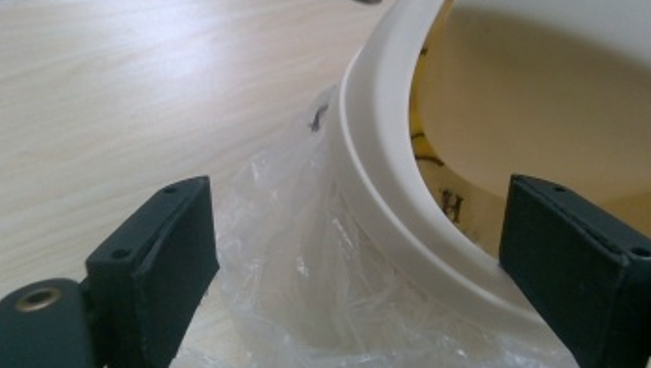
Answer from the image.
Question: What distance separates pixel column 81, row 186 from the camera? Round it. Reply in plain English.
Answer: The range from the camera to pixel column 81, row 186 is 25 cm.

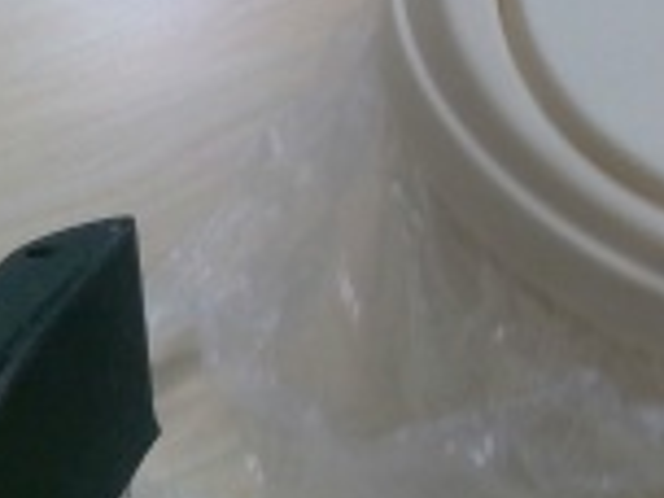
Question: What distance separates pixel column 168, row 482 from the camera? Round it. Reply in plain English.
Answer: The range from the camera to pixel column 168, row 482 is 25 cm.

